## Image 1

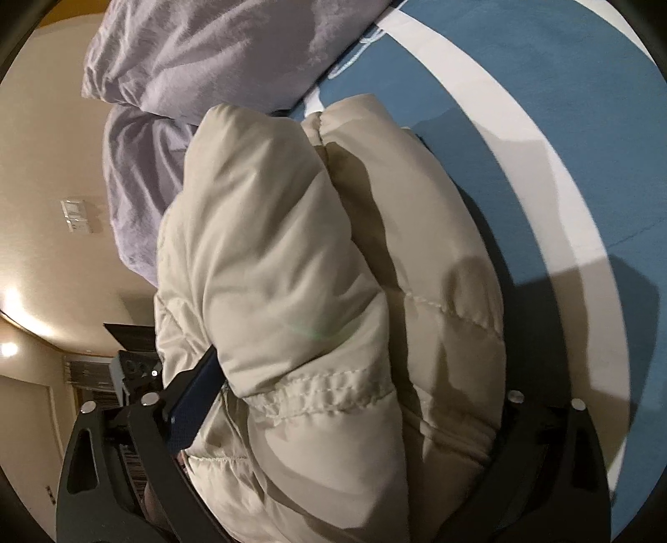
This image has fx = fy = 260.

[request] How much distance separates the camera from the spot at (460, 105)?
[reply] About 9.6 cm.
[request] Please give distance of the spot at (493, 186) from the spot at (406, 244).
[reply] About 5.4 cm.
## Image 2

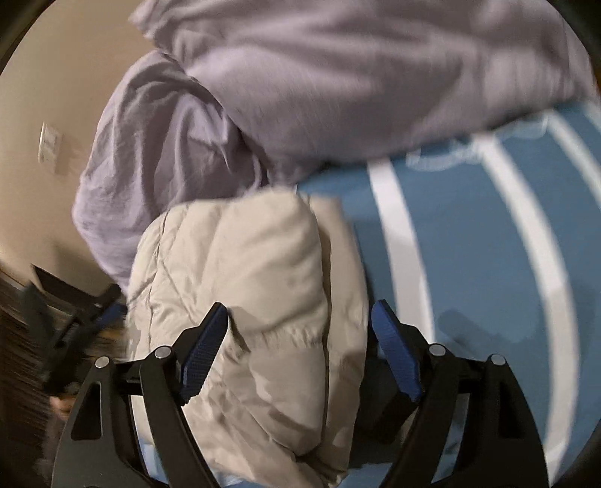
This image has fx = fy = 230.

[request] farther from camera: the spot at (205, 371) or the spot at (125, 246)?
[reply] The spot at (125, 246).
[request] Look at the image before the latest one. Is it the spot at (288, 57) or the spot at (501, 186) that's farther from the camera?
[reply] The spot at (288, 57).
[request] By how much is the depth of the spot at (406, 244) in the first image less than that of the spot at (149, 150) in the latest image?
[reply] 19.3 cm.
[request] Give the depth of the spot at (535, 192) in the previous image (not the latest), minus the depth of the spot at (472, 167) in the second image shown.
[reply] -10.2 cm.
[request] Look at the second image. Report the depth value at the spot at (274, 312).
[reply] About 11.0 cm.
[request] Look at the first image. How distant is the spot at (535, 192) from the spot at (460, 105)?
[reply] About 6.0 cm.
